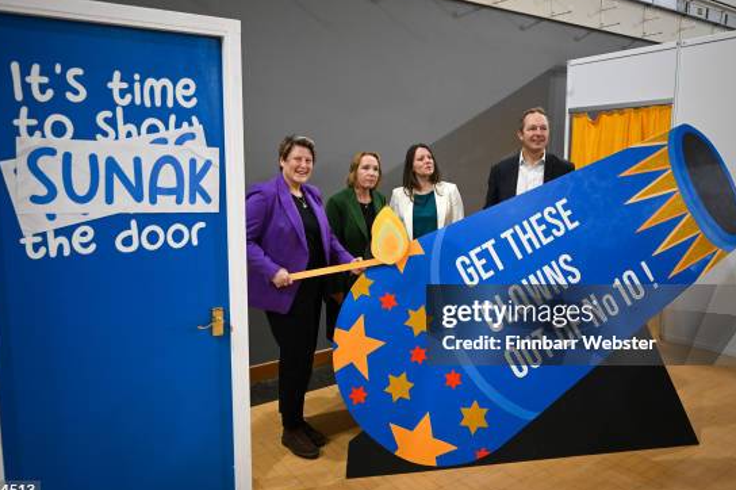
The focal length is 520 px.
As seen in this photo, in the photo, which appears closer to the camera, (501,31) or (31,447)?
(31,447)

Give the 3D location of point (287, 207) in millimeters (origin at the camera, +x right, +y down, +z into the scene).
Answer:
(-341, -158, 2175)

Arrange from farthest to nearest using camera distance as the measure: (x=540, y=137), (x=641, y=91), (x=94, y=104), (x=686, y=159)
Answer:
1. (x=641, y=91)
2. (x=540, y=137)
3. (x=686, y=159)
4. (x=94, y=104)

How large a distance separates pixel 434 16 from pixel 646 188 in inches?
90.5

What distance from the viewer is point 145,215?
1.48 meters

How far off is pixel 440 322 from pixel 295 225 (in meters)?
0.73

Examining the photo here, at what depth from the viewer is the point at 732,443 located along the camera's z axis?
8.14ft

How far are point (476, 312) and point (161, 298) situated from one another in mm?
1115

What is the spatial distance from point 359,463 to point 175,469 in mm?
770

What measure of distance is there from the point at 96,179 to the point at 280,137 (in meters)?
1.83

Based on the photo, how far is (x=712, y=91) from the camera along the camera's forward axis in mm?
3504

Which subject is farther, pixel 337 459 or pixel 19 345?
pixel 337 459

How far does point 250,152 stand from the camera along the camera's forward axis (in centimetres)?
303

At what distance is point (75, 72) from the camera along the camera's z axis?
1.32 metres

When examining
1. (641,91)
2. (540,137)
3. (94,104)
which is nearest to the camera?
(94,104)

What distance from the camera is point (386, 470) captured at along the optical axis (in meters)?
2.16

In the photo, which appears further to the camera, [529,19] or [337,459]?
[529,19]

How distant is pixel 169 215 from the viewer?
4.95ft

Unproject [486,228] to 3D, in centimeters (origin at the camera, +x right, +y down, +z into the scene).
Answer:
(44, -6, 196)

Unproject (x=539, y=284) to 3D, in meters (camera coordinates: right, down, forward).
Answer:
(0.64, 0.15, 1.96)

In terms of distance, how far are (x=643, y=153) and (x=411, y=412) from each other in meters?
1.28

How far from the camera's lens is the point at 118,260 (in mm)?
1459

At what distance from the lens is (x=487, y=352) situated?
1.97m
